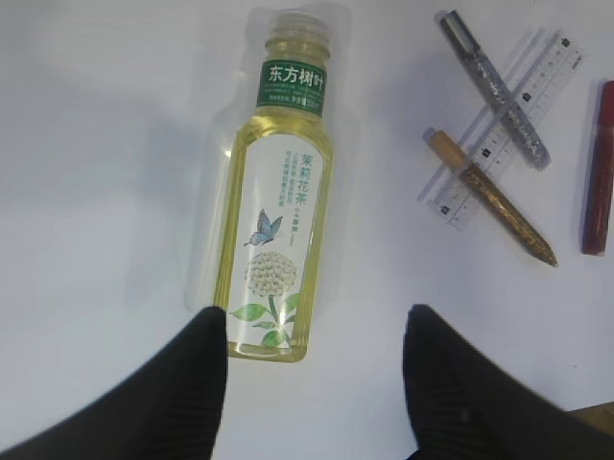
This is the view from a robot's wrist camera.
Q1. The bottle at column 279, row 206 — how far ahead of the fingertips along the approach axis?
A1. 0.144 meters

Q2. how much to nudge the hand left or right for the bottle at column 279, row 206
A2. 0.019 meters to the left

